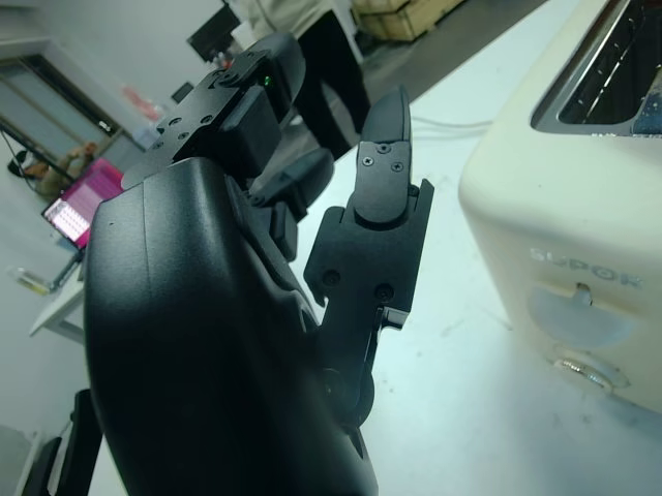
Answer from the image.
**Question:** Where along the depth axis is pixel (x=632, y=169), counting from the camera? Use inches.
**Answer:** 3.8

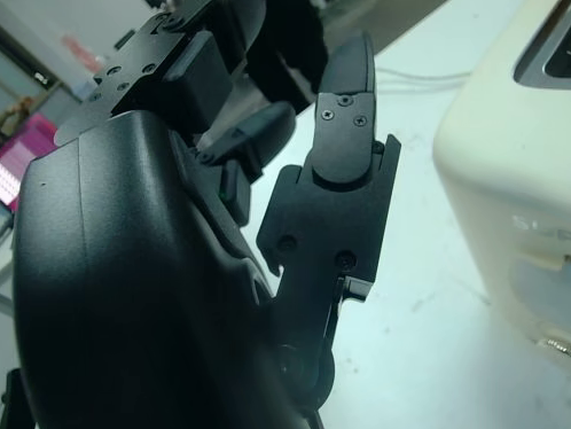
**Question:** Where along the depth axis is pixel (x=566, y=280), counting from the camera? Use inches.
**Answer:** 4.9

